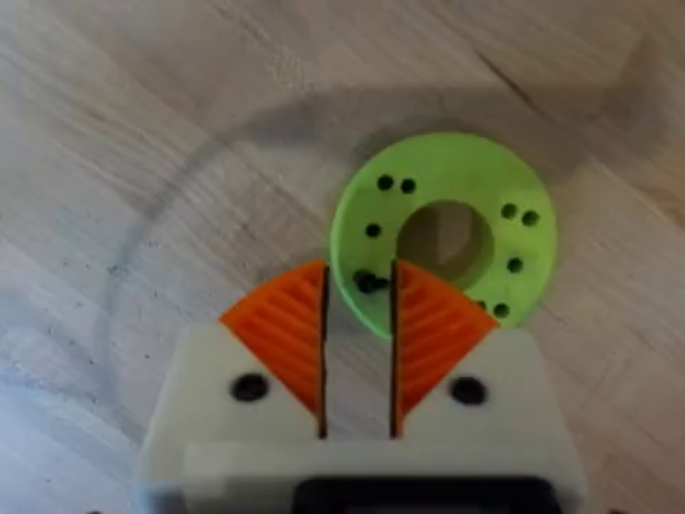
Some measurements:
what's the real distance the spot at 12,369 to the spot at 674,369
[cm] 30.1 centimeters
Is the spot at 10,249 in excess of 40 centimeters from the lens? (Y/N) N
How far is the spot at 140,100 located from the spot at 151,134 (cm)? 1.4 centimeters
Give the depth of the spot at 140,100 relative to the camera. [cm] 21.3 centimeters
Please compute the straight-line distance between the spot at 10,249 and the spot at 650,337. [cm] 28.4 centimeters
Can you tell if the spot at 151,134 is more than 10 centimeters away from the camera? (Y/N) Y
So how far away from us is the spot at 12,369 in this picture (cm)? 23.8 centimeters
